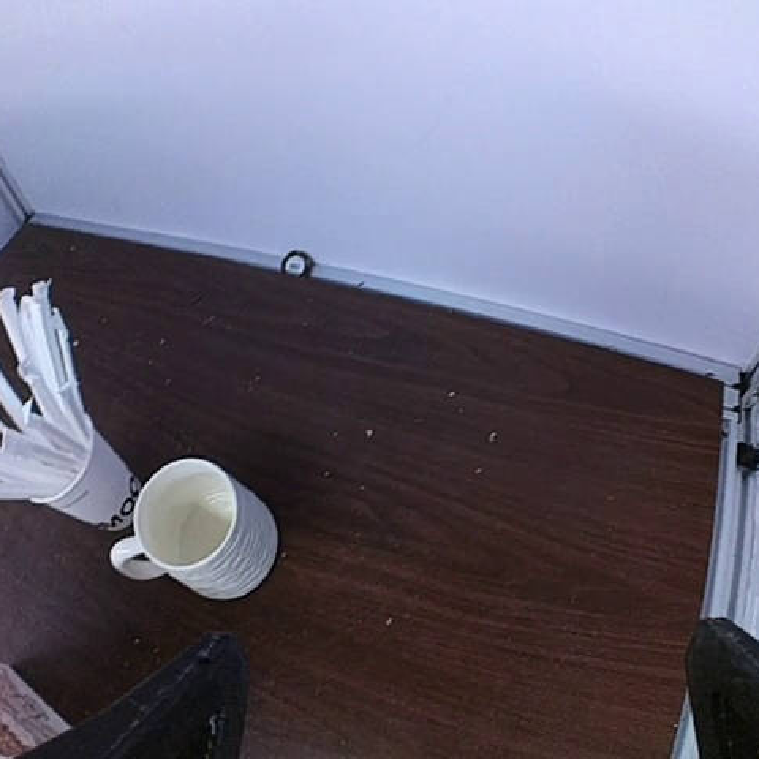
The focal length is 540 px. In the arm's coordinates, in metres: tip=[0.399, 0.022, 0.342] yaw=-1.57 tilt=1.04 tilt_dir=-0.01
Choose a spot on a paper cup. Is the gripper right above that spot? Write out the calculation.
Paper cup: pixel (101, 494)
Spot straight below the gripper: (465, 702)
Offset right in the picture ≈ -0.306 m
Offset up in the picture ≈ 0.134 m
Picture right, in the arm's axes = (cos(yaw), sin(yaw)) = (cos(-1.57), sin(-1.57)) = (0.001, -1.000)
Picture up, in the arm's axes = (-sin(yaw), cos(yaw)) = (1.000, 0.001)
Move = offset right · picture right + offset up · picture up = -0.306 · (0.001, -1.000) + 0.134 · (1.000, 0.001) = (0.134, 0.306) m
New position = tip + move = (0.399, 0.022) + (0.134, 0.306) = (0.533, 0.328) m
Distance to move = √(0.134² + 0.306²) = 0.334 m
Lined up (within 0.02 m)? 0.334 ≥ 0.02, so no
